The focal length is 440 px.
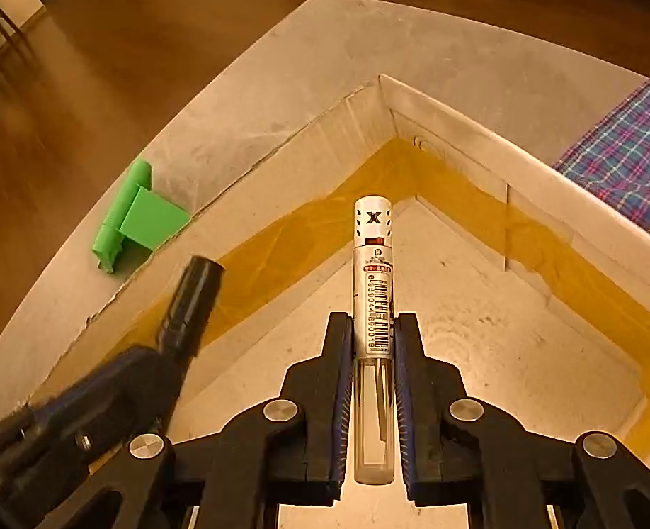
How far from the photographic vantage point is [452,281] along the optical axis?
0.922 feet

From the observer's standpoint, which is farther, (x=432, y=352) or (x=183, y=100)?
(x=183, y=100)

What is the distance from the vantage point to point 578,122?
0.303m

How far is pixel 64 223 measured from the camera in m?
1.236

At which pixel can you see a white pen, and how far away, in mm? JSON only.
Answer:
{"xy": [373, 291], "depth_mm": 116}

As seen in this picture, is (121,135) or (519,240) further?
(121,135)

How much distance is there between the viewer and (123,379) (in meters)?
0.117

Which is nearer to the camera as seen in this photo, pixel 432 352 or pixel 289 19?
pixel 432 352

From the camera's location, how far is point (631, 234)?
0.138 meters

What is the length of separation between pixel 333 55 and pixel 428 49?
0.105 m

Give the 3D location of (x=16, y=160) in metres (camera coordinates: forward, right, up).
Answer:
(1.621, -1.457, 0.423)

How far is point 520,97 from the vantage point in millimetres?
334

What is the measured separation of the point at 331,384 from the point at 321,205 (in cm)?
18.2

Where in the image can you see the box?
[619, 213]

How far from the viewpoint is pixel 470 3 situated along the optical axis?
110.7 cm

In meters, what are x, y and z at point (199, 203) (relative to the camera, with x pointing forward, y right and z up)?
(0.396, -0.119, 0.054)

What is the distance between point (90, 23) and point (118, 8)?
0.257m

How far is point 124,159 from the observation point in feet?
4.165

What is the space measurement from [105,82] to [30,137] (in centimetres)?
50.5
